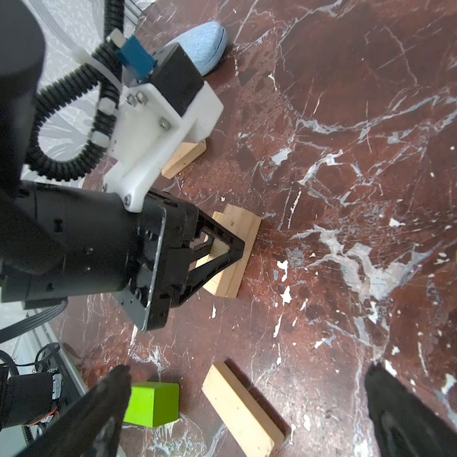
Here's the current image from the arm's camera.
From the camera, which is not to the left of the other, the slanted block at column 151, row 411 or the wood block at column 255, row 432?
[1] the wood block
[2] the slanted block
1
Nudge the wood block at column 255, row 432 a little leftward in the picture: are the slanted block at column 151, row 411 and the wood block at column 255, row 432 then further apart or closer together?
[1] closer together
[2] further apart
1
